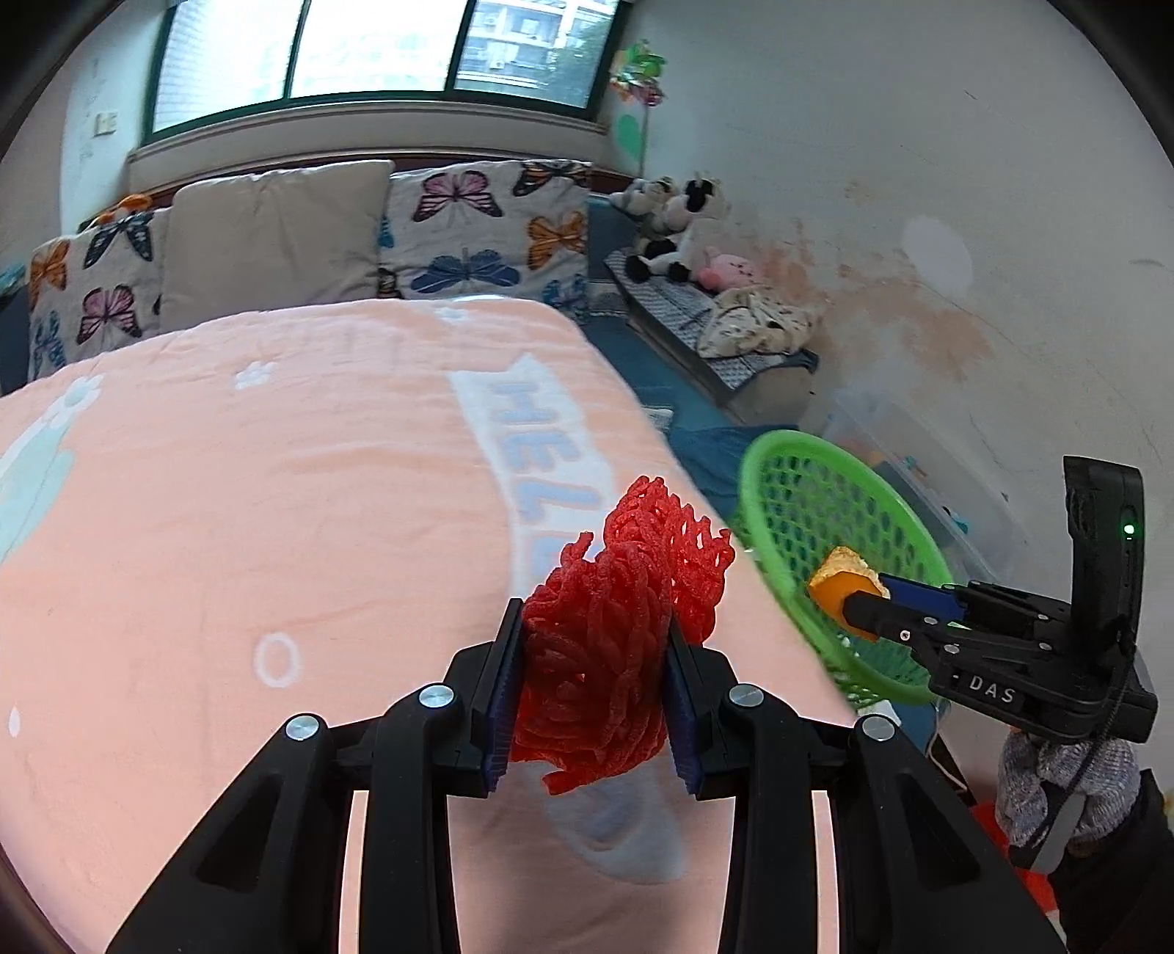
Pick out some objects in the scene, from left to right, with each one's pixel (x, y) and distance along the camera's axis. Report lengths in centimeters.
1. butterfly print pillow: [511, 228]; 96.2 cm
2. black and white plush toy: [702, 205]; 102.8 cm
3. pink plush toy: [723, 272]; 104.3 cm
4. beige cloth: [753, 318]; 92.3 cm
5. green plastic basket: [803, 496]; 43.4 cm
6. clear plastic box: [902, 466]; 56.4 cm

